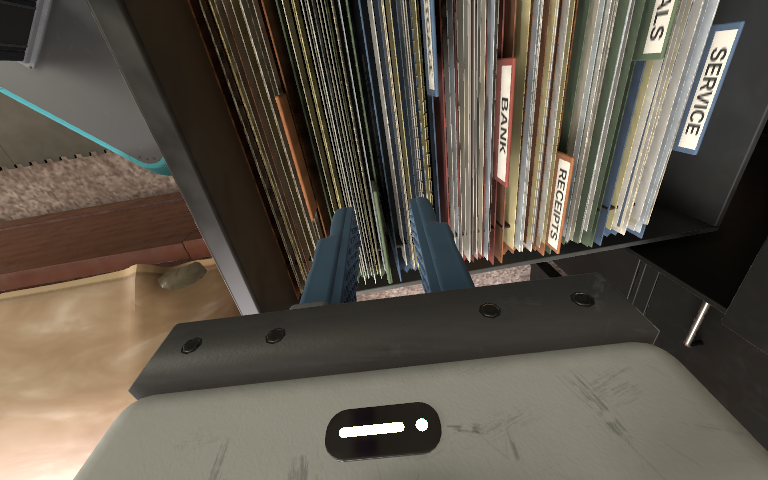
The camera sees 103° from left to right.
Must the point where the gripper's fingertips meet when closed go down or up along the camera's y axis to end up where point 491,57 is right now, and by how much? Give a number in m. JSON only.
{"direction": "up", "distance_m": 0.132}

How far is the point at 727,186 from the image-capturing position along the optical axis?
0.40 meters

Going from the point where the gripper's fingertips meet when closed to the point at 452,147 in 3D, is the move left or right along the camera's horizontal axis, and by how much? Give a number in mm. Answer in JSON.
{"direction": "right", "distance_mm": 64}

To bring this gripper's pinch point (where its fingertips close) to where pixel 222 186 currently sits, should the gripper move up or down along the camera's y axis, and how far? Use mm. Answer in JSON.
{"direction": "up", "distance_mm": 28}

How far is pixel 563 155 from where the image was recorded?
274 mm

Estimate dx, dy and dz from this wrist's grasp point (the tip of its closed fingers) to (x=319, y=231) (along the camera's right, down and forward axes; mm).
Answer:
(-64, 3, 142)

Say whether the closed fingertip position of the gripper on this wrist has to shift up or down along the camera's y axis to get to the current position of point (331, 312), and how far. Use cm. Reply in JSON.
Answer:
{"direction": "down", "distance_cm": 2.9}

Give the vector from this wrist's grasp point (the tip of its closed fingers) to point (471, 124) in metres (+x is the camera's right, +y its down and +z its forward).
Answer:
(0.077, -0.090, 0.105)

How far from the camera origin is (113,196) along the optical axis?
1.12 m

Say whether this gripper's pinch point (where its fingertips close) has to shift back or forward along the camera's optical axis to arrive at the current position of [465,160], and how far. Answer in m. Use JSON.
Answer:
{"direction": "forward", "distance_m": 0.121}

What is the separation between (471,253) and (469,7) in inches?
8.60

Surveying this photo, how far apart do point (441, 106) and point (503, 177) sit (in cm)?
8.2

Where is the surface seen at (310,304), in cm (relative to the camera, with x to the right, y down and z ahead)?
(-2.3, 2.0, 9.4)

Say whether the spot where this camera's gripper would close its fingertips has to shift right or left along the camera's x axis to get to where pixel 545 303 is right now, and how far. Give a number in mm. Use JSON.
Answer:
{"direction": "right", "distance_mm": 37}

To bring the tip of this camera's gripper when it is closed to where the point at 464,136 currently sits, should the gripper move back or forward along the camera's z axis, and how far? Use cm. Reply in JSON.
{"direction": "forward", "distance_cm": 10.4}

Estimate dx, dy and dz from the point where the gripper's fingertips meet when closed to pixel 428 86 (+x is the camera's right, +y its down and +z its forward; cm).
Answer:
(3.6, -11.2, 8.1)

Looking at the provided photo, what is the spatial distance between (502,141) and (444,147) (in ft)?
0.16

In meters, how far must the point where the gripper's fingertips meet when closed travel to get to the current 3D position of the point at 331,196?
0.13

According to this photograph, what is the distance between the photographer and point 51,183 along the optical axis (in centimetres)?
107.3

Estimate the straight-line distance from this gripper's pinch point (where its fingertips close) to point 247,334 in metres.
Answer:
0.10
